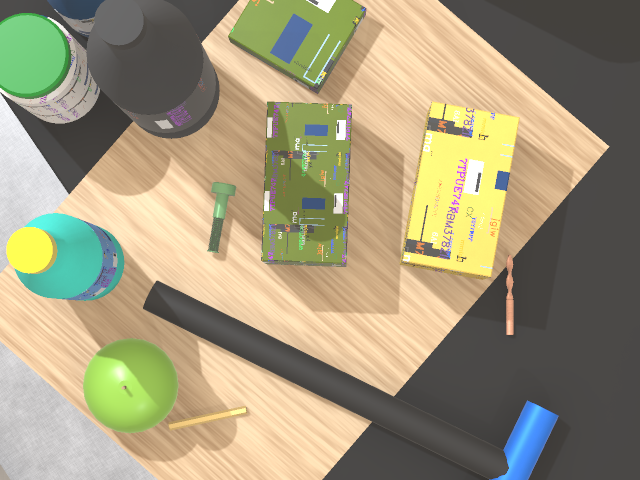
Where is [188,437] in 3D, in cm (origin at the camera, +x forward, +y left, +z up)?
(126.7, 10.3, -15.4)

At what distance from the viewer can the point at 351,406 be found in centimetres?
124.5

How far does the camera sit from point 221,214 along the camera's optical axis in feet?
4.139

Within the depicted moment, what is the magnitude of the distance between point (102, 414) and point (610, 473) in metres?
0.395

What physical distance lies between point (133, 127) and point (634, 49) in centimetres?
40.0

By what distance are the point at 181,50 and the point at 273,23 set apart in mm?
194

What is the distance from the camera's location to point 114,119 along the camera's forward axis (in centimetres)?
128.1

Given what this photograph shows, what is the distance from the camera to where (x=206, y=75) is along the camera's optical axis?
116.1 cm

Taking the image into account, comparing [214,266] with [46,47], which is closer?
[46,47]

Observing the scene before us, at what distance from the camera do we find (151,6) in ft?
3.520

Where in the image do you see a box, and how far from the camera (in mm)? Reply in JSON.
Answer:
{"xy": [459, 191], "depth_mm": 1194}

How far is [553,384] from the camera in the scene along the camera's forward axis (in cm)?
126.5

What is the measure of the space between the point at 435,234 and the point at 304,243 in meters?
0.097

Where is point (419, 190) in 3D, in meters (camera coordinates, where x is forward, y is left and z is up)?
(1.195, -0.073, 0.036)

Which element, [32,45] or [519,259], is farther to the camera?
[519,259]

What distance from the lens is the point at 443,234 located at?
1193 millimetres

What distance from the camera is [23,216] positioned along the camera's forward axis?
7.014 ft
